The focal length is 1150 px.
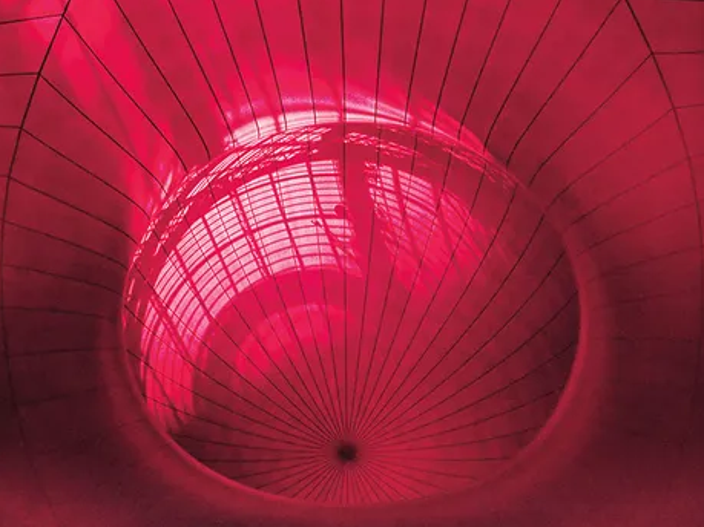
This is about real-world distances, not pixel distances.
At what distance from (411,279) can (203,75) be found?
11817 mm

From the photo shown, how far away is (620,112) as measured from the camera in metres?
15.8

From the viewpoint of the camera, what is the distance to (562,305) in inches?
839

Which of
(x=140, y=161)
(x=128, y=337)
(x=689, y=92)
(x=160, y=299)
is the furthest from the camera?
(x=160, y=299)

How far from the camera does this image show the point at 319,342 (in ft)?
99.2

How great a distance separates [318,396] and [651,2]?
1671 centimetres

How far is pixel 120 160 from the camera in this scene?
691 inches

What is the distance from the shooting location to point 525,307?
23330 millimetres

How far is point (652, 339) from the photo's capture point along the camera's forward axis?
18.0m

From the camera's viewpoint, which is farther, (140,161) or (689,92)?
(140,161)

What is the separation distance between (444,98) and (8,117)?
662 centimetres

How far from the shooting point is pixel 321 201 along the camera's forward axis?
2643 cm

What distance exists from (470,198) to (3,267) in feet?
31.4

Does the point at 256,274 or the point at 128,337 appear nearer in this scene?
the point at 128,337

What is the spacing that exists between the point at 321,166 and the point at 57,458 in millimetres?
8361

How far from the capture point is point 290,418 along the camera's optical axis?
94.1ft

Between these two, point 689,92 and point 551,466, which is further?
point 551,466

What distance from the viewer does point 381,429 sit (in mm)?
27872

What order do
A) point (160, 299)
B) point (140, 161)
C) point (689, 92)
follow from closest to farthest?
1. point (689, 92)
2. point (140, 161)
3. point (160, 299)

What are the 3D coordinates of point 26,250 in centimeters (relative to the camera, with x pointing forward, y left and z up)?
(1742, 496, 20)

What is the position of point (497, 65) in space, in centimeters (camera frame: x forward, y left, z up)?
(1655, -207, 283)

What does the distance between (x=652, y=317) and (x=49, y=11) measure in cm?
991

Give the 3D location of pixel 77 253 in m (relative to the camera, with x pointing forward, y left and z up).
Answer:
(18.10, 4.34, 0.16)
